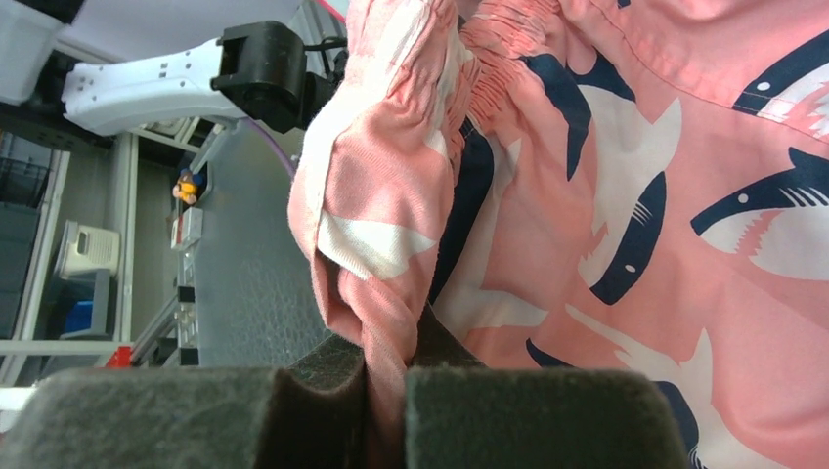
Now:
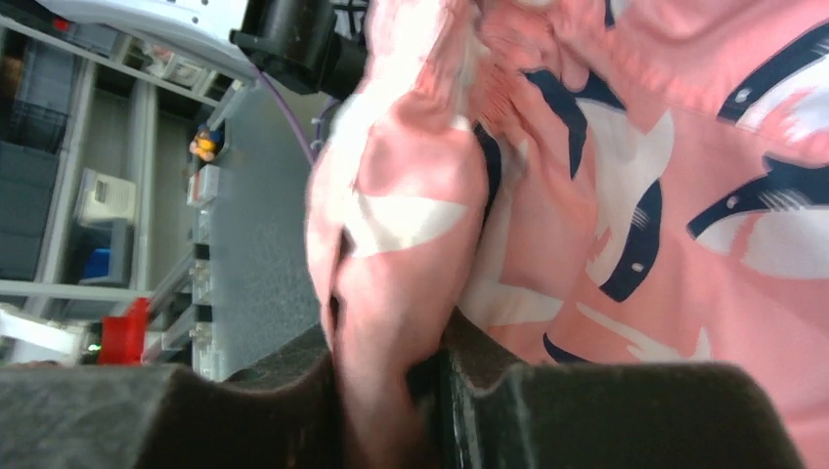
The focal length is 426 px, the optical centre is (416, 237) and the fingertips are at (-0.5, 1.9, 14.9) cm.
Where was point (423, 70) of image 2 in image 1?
[397, 77]
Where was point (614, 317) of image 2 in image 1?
[603, 320]
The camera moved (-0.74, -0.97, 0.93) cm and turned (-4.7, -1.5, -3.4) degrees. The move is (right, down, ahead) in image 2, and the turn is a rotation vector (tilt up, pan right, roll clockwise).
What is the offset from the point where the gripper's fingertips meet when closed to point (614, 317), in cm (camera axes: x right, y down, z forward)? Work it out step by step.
Same point in image 1: (603, 320)
Lens distortion: small
Without the rotation = (603, 320) rotated by (4.7, 1.5, 3.4) degrees = (610, 296)
Shift in y = 296 - 317 = -21 px
Pixels from centre = 296 - 237 = 59 px
Depth = (focal length * move down - pixels from centre * move ahead) / shift = (426 * (-0.97) - 59 * 0.93) / (-21) = (-413.22 - 54.87) / (-21) = -468.09 / (-21) = 22.3 cm
Right of the camera = (x - centre x) * depth / focal length = (614 - 416) * 22.3 / 426 = 10.4 cm
Down from the camera = (y - centre y) * depth / focal length = (317 - 237) * 22.3 / 426 = 4.2 cm
From the fingertips = (right, down, depth) - fingertips = (10.4, 4.2, 22.3) - (-0.5, 1.9, 14.9) = (10.9, 2.3, 7.4) cm
Between the fingers? no
